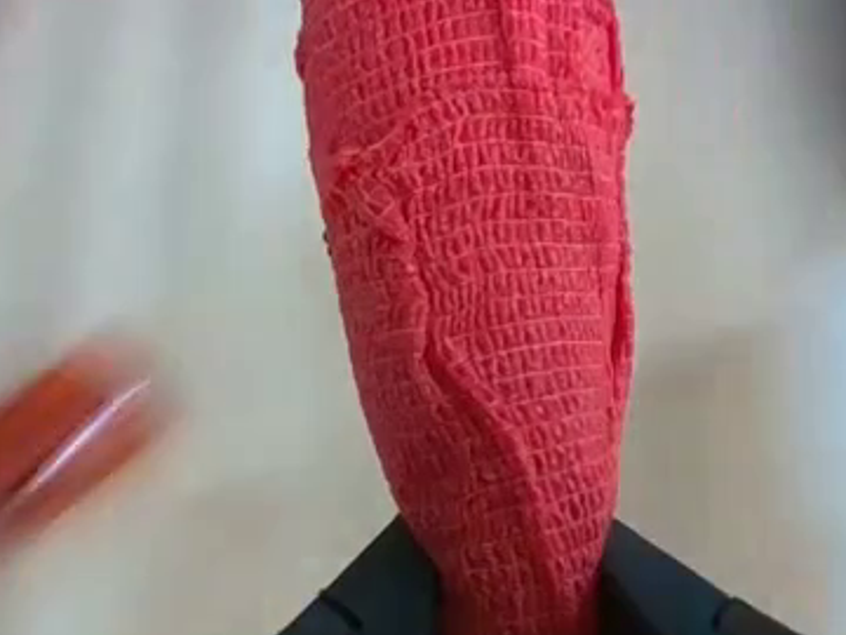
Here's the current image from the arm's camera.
Work out how far the gripper fingertips are from the red bandage roll @ (494, 610). Answer in metres.
0.031 m

